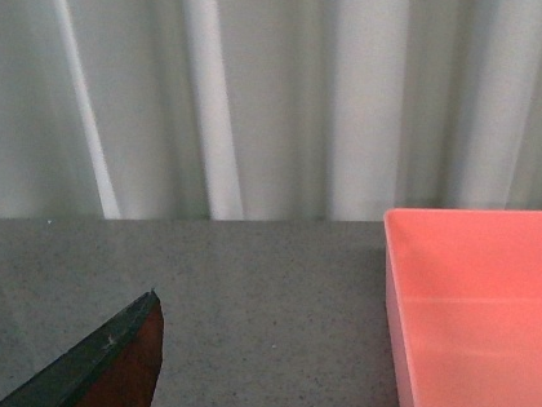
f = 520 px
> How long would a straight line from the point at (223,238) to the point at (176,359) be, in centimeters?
20.5 centimeters.
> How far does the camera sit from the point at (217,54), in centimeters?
57.0 centimeters.
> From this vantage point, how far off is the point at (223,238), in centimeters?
66.4 centimeters.
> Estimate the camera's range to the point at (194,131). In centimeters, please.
67.2 centimeters.
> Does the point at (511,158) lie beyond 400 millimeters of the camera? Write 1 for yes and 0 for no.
1
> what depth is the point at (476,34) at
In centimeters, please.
55.0 centimeters.
